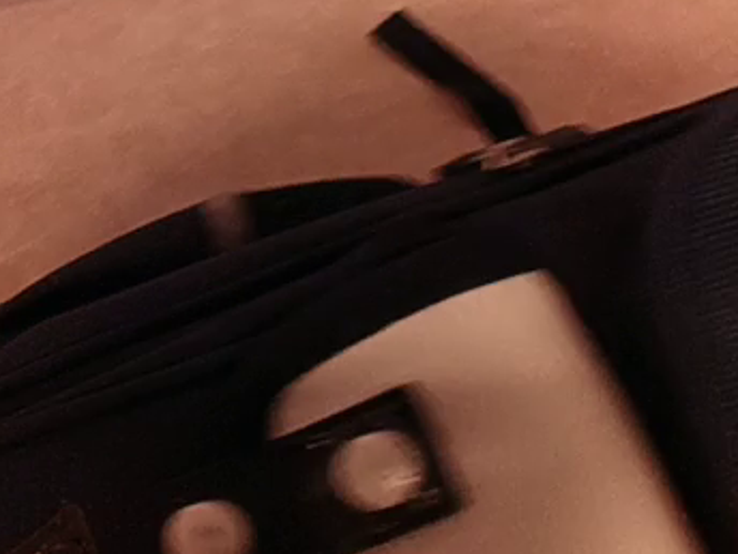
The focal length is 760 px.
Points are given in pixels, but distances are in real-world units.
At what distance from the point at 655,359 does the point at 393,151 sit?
0.848ft

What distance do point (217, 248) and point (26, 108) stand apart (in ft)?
0.77

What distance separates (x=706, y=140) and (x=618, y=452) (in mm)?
59

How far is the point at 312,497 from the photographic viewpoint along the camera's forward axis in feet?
0.44

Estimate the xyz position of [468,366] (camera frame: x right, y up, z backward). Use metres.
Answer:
(0.018, -0.016, -0.136)

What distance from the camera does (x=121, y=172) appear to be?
14.05 inches

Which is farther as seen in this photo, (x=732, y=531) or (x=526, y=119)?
(x=526, y=119)

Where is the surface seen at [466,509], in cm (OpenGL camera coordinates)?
(1.7, -4.1, -12.8)

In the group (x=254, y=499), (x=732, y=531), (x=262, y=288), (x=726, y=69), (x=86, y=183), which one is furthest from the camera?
(x=726, y=69)

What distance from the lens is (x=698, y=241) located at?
12.5 centimetres

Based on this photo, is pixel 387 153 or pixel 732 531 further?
pixel 387 153

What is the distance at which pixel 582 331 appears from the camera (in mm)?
132

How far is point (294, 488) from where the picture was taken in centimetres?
13.5

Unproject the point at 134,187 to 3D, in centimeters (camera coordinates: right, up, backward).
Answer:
(-11.4, 4.1, -35.3)

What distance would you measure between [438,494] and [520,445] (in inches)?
0.66

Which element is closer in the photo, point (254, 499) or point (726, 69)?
point (254, 499)

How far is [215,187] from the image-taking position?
355mm

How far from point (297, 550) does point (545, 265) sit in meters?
0.07

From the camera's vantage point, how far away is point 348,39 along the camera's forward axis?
40.1cm

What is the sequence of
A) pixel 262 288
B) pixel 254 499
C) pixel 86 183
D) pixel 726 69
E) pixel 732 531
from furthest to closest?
1. pixel 726 69
2. pixel 86 183
3. pixel 262 288
4. pixel 254 499
5. pixel 732 531

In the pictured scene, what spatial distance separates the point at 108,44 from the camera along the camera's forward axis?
39.5 centimetres

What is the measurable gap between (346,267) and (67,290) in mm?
99

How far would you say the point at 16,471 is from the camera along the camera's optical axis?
0.466 ft
